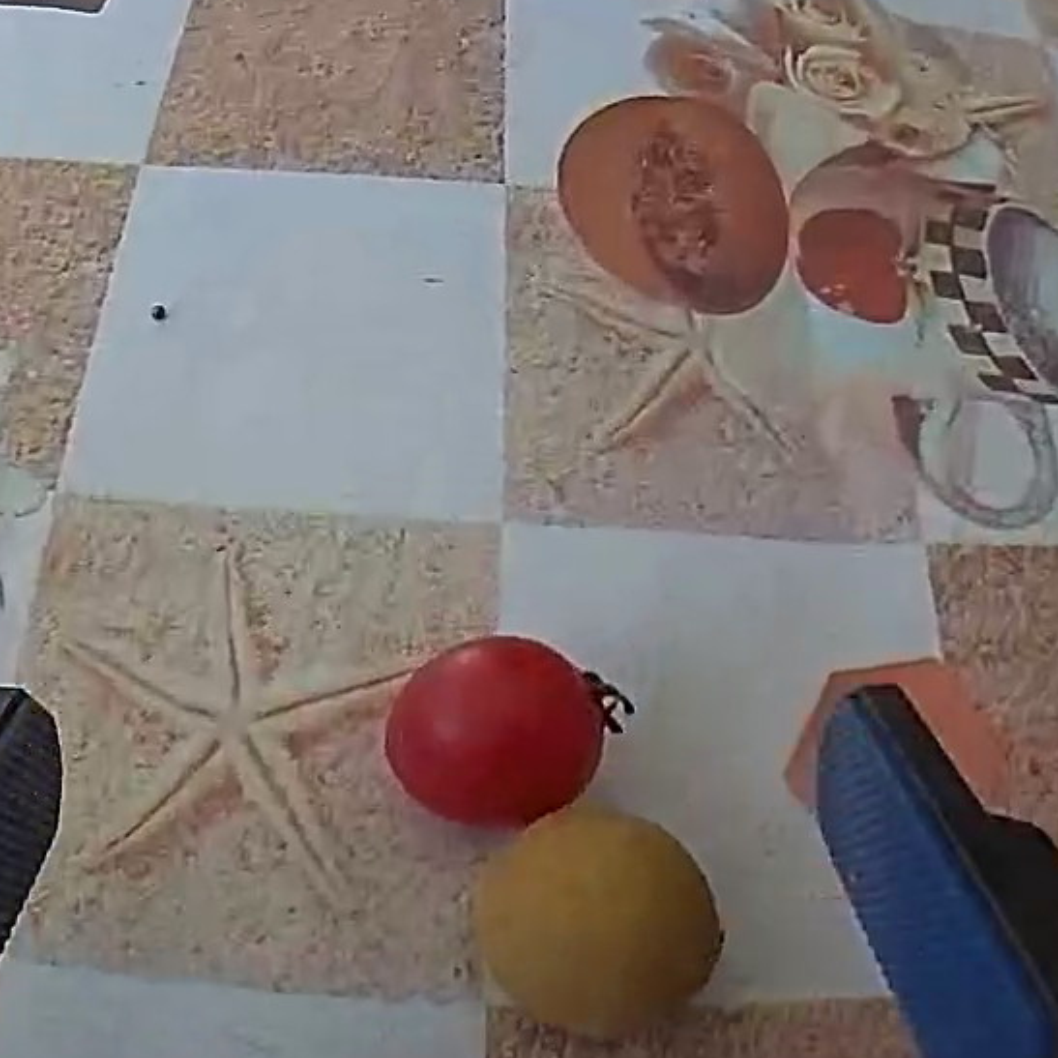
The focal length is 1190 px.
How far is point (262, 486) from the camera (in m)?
0.165
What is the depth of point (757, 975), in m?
0.130
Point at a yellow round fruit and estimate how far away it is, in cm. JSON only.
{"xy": [596, 923], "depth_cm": 11.3}
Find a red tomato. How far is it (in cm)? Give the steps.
Position in the image: (496, 734)
Opposite edges: (406, 677), (585, 789)
Apparent size = √((585 - 406)² + (789 - 677)²) = 211 px
Real size ≈ 2.4 cm
Depth = focal length × real size / apparent size = 1190 × 2.4 / 211 = 13.5 cm
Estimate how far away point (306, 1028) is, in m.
0.124
